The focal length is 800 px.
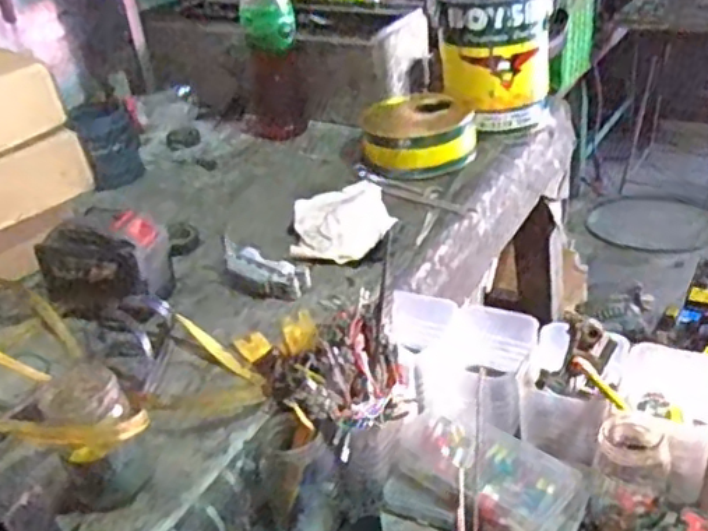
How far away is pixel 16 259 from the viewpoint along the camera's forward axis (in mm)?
1008

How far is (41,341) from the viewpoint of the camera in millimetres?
892

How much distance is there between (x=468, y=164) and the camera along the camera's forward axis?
113.2 cm

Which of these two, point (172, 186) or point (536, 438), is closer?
point (536, 438)

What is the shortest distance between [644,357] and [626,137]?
160.2cm

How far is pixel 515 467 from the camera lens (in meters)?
0.68

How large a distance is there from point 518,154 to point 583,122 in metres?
0.99

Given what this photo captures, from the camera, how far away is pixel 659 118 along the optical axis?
7.091ft

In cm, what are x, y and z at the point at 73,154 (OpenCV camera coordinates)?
(-32.3, -13.1, 100.0)

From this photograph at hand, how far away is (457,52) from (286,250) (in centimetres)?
40.6

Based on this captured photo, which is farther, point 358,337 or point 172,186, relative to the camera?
point 172,186

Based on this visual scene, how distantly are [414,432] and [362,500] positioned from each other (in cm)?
7.5

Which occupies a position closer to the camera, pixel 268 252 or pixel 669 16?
pixel 268 252

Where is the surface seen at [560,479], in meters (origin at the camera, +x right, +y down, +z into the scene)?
(0.180, 0.184, 0.665)

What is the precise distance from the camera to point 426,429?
28.79 inches

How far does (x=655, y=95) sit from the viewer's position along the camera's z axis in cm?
212.9

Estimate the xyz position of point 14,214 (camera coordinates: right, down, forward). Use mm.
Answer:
(-377, -58, 973)

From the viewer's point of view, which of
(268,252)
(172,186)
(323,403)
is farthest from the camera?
(172,186)

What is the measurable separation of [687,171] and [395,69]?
120.8 cm

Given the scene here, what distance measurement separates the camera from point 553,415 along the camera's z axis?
2.293ft

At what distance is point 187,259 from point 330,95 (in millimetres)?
413

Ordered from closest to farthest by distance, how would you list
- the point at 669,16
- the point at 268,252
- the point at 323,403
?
the point at 323,403
the point at 268,252
the point at 669,16

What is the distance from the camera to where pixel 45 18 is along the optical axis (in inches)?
50.57
